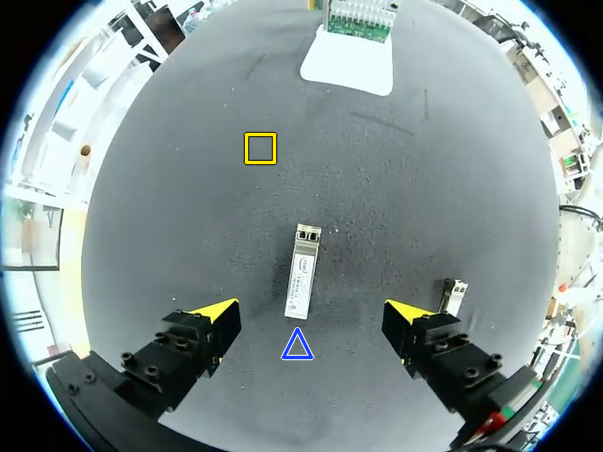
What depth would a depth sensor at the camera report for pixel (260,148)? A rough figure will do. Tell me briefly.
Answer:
Pixel (260,148) sits about 13 cm away.
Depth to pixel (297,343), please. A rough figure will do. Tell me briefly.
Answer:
12 cm, roughly.
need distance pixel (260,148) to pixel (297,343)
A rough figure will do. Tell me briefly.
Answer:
Close to 14 cm.
